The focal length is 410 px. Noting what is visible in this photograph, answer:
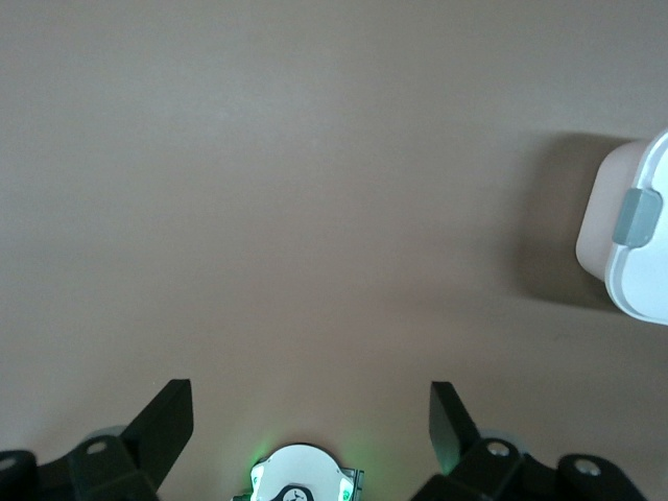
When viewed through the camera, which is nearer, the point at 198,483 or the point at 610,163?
the point at 610,163

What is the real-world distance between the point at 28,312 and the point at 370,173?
2.117ft

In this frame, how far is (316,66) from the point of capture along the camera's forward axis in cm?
58.6

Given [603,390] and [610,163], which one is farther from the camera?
[603,390]

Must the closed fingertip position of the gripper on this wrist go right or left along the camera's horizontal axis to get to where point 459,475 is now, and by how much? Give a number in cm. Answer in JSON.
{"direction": "right", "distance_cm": 3.9}

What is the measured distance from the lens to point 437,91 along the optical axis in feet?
1.902

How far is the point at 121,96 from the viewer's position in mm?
612

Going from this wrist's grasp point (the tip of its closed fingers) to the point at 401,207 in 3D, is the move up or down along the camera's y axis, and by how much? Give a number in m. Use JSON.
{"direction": "up", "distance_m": 0.136}

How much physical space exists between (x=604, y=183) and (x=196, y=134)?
0.596 m

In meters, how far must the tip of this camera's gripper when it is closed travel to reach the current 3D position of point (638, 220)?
0.478

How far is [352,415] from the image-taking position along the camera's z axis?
0.708m

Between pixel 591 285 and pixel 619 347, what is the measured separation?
0.116 meters

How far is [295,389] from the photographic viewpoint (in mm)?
707

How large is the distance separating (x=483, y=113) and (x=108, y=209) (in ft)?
1.982

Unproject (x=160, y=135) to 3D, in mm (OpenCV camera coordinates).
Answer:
(-274, -185, 622)

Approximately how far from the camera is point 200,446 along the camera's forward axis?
747 mm

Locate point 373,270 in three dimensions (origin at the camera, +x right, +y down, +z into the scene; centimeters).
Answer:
(5.7, 2.5, 64.8)

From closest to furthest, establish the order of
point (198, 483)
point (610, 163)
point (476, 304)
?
point (610, 163) < point (476, 304) < point (198, 483)

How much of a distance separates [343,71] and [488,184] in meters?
0.271

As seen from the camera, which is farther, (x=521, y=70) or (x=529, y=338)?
(x=529, y=338)

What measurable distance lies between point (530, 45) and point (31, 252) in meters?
0.850

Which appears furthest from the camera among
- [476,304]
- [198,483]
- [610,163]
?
[198,483]

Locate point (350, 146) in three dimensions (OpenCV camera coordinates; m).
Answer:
(0.019, -0.163, 0.608)

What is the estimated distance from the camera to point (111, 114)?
0.620m

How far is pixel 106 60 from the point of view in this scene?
0.602 meters

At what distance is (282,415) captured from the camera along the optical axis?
721 mm

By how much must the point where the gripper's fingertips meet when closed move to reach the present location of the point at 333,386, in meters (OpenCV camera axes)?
(0.004, 0.166, 0.535)
